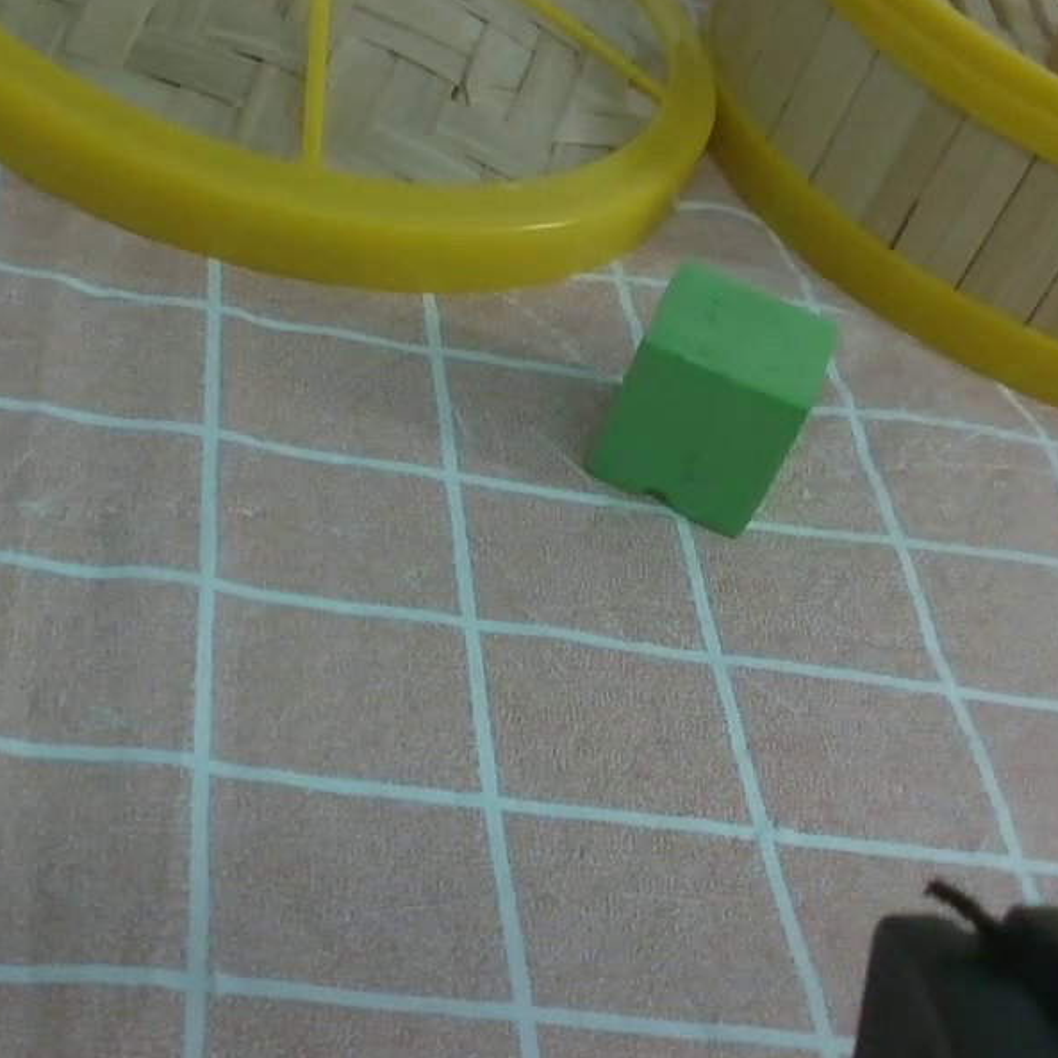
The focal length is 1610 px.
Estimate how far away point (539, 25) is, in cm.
41.5
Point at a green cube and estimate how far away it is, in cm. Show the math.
Location: (730, 368)
Edge pixels: (669, 506), (762, 294)
Size in pixels = sqrt((762 - 669)**2 + (506 - 294)**2) = 232 px
True size ~ 4.6 cm
Distance = focal length * true size / size in pixels = 1610 * 4.6 / 232 = 31.9 cm
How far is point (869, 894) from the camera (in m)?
0.264
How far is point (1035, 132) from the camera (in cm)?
36.1
